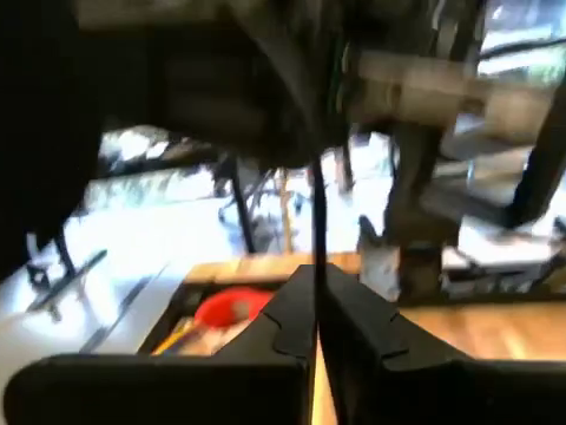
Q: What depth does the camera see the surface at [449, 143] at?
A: 10.3 centimetres.
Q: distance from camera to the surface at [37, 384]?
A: 3.4 centimetres.
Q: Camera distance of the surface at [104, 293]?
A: 238.9 centimetres.
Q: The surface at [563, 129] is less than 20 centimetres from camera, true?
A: Yes.
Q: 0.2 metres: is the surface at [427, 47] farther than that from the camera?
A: No.
